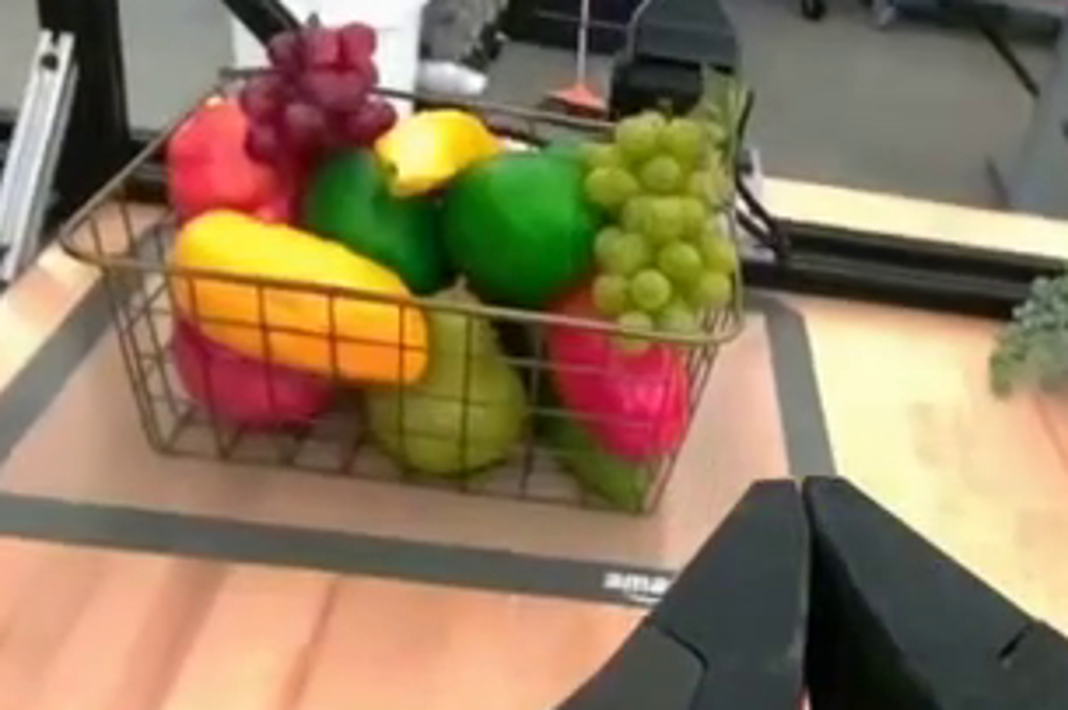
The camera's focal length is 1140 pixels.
A speaker who always confuses left and right asks for 'the left one' of the produce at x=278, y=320 and the green pear in this picture. Which do they actually want, the produce or the green pear?
Answer:
the green pear
An arm moving in from the image's left side grabs the first object it reaches horizontally. Which is it, the produce or the green pear?
Answer:
the produce
